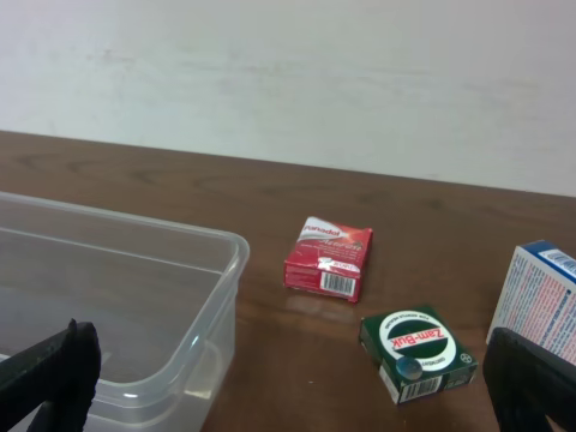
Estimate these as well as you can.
delta to the small green Zam-Buk box at column 427, row 365 (gripper frame) (mm) = right by 94, down by 136, forward by 130
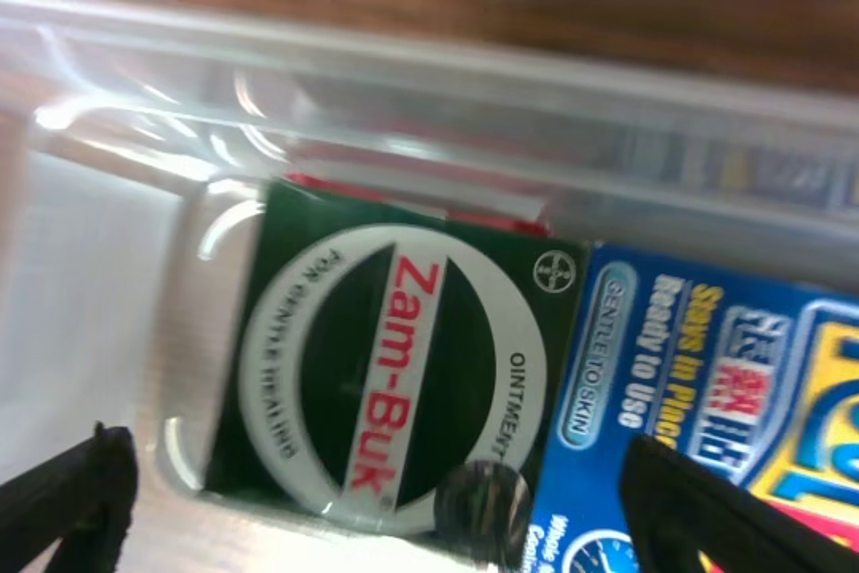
delta to the blue box at column 729, row 363 (gripper frame) (mm) = right by 80, up by 6, forward by 27
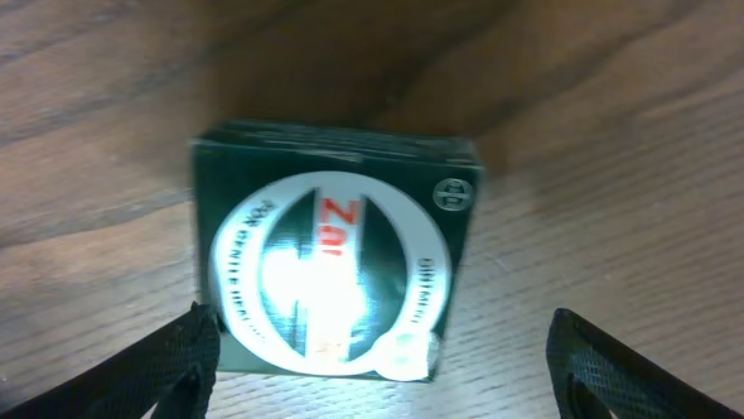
delta to the small green Zam-Buk box at column 333, row 206 (gripper frame) (mm) = left by 11, up by 30, forward by 9
